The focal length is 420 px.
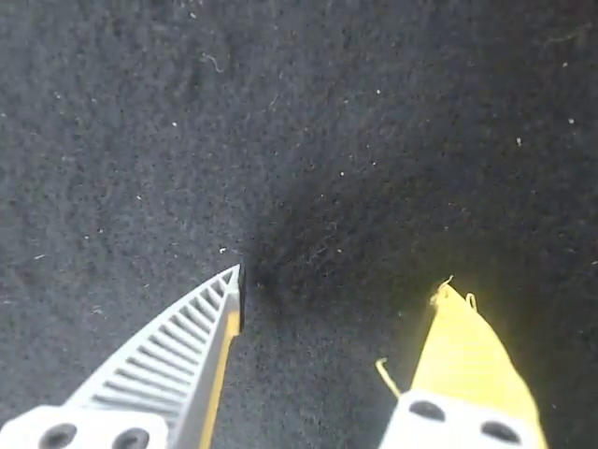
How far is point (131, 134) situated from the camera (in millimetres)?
127

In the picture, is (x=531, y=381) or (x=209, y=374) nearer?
(x=209, y=374)

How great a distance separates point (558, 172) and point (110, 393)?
127mm

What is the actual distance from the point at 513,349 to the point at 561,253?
0.03 metres

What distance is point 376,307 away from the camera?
13.2cm

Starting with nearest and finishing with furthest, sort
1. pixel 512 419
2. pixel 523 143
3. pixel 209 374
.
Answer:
pixel 512 419 < pixel 209 374 < pixel 523 143

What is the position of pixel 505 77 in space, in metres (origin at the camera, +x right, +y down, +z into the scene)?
(0.060, -0.039, 0.117)

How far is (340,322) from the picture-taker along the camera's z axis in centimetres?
13.4

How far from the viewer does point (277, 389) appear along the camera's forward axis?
0.458 ft

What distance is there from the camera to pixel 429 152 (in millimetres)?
122

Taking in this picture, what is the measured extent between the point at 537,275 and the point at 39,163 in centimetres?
15.5

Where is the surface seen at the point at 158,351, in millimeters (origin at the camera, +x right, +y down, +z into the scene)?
(-28, 29, 93)

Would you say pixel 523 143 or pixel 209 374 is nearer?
pixel 209 374

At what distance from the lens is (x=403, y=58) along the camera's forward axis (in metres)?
0.12

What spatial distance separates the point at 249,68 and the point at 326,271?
0.210ft

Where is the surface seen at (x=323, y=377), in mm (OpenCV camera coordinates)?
(12, 51, 138)

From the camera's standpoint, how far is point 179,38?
121 mm

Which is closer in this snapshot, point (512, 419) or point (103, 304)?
point (512, 419)

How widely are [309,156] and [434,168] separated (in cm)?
3.6

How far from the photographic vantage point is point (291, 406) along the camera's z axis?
5.53 inches

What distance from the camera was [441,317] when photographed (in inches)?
4.28

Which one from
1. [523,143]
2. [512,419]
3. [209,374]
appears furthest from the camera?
[523,143]

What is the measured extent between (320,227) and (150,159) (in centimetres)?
5.5
